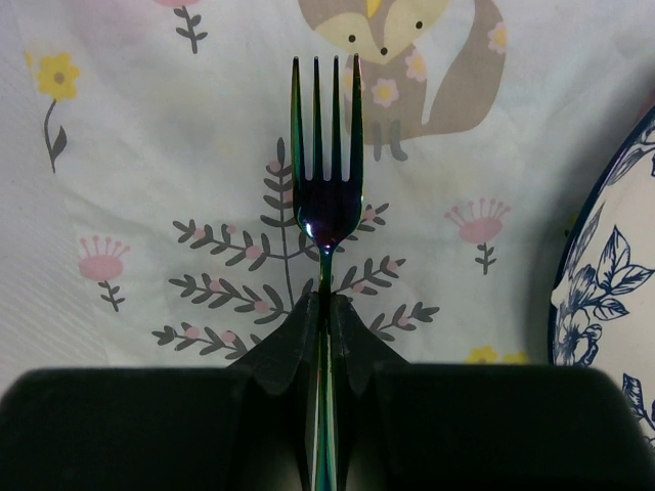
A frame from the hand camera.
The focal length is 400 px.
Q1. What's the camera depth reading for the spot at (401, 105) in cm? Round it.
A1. 13 centimeters

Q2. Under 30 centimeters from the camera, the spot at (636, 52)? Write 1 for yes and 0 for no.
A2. 1

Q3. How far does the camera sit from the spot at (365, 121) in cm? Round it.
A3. 13 centimeters

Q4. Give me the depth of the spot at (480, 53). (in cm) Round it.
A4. 13 centimeters

